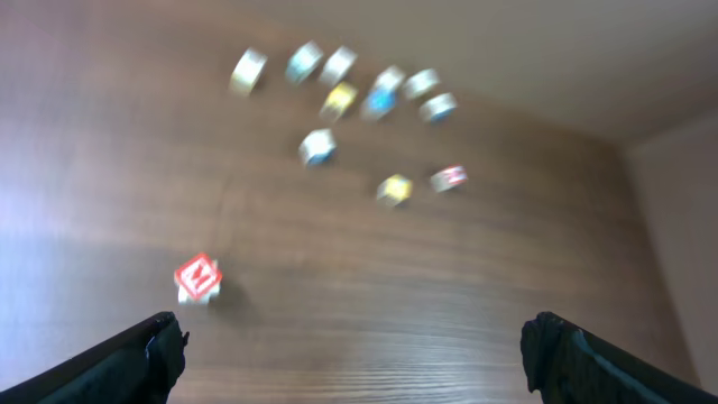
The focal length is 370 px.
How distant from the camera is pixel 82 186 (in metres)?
0.40

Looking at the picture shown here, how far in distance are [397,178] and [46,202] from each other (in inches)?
17.45

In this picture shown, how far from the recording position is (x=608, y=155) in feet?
2.97

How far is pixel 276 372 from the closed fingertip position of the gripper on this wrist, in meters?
0.37

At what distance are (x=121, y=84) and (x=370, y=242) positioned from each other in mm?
385

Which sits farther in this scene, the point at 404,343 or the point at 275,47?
the point at 275,47

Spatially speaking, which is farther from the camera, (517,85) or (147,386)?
(517,85)

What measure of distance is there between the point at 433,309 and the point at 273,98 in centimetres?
39.1

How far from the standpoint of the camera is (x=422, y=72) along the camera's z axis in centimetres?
66.5

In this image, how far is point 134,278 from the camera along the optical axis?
1.267ft

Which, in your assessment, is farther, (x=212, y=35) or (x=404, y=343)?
(x=212, y=35)

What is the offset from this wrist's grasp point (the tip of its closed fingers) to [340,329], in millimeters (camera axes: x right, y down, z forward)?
(-23, 126, 365)

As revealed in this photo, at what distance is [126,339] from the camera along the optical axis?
75 millimetres

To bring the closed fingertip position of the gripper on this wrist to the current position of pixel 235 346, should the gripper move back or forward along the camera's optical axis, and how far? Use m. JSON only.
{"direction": "forward", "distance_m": 0.308}

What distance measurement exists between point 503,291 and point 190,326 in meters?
0.47

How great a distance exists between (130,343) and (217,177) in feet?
1.36

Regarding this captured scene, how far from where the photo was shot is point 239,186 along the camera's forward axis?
0.47m

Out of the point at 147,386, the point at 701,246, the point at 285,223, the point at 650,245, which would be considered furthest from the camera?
the point at 650,245

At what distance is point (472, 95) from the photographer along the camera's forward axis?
75.3 cm

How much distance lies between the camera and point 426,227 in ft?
1.90

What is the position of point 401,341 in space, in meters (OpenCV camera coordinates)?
(0.056, 0.187, 0.490)

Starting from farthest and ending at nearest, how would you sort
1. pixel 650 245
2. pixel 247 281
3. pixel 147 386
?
pixel 650 245 → pixel 247 281 → pixel 147 386

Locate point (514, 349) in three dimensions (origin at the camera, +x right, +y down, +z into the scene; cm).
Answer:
(24.2, 22.8, 56.4)

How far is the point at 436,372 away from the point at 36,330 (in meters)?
0.45

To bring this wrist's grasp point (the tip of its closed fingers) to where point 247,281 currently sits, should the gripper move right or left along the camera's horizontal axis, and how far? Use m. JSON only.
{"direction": "left", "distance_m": 0.133}

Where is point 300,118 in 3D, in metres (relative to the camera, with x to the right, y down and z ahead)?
(-0.090, -0.128, 0.552)

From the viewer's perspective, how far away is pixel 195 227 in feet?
1.42
